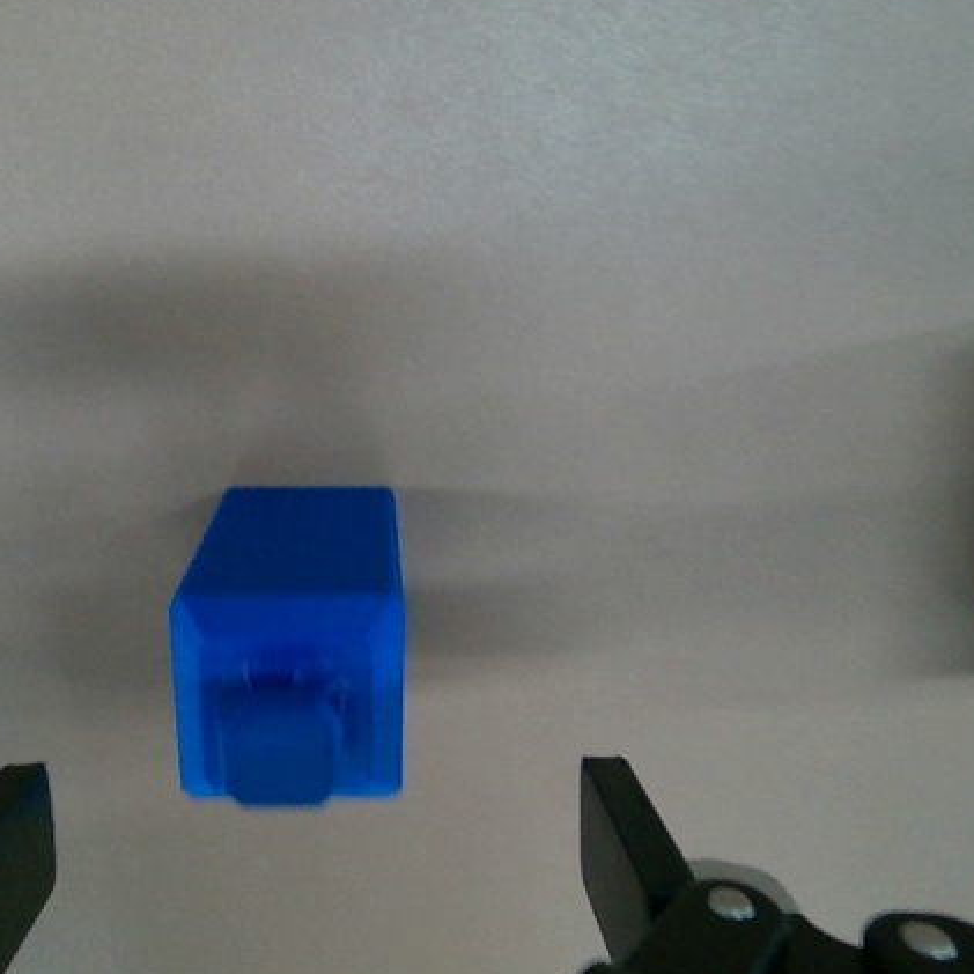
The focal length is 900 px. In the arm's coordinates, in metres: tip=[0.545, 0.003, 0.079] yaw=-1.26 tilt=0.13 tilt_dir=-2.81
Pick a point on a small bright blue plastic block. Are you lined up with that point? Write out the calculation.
Small bright blue plastic block: at (290, 602)
Going straight down, the gripper lands at: (329, 704)
Offset right in the picture ≈ -0.008 m
Offset up in the picture ≈ 0.018 m
Picture right, in the arm's axes = (cos(yaw), sin(yaw)) = (cos(-1.26), sin(-1.26)) = (0.306, -0.952)
Picture up, in the arm's axes = (-sin(yaw), cos(yaw)) = (0.952, 0.306)
Move = offset right * picture right + offset up * picture up = -0.008 * (0.306, -0.952) + 0.018 * (0.952, 0.306) = (0.015, 0.013) m
New position = tip + move = (0.545, 0.003) + (0.015, 0.013) = (0.560, 0.016) m
Length of the move = sqrt(0.015^2 + 0.013^2) = 0.01985 m
Lined up (within 0.02 m)? 0.01985 < 0.02, so yes
